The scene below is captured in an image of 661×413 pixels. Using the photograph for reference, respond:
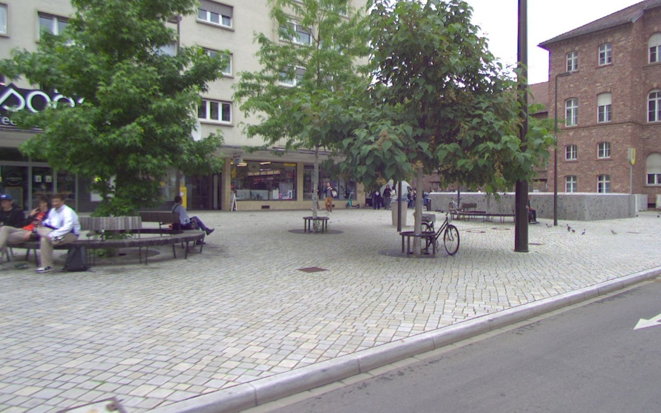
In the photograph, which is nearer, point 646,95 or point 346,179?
point 346,179

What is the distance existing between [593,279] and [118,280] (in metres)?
7.93

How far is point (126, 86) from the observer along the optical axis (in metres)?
8.92

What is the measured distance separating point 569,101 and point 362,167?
3886 cm

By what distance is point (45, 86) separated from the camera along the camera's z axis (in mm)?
9366

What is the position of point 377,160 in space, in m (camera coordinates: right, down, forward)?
(0.95, -0.88, 8.89)

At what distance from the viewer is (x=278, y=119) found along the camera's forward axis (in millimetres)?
13901

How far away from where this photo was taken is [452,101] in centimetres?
994

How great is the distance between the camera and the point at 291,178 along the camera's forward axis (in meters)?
30.3

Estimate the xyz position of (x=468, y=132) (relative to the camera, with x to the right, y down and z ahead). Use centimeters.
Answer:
(286, -148, 927)

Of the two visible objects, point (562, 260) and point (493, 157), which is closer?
point (493, 157)

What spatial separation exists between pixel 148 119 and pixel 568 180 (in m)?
39.7

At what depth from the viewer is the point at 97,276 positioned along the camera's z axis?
7869 millimetres

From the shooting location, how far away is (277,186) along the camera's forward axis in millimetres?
31348

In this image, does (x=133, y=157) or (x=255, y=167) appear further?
(x=255, y=167)

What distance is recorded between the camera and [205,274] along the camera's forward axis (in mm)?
8337

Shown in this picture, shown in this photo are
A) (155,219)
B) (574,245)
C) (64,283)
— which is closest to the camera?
(64,283)

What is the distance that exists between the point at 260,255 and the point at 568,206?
844 inches

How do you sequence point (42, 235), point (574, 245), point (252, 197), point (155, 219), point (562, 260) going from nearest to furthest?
1. point (42, 235)
2. point (562, 260)
3. point (155, 219)
4. point (574, 245)
5. point (252, 197)

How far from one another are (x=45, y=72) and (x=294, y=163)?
830 inches

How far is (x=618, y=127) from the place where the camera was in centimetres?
3641

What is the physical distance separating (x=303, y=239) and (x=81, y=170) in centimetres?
617

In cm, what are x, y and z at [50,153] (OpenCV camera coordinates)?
(-559, -101, 924)
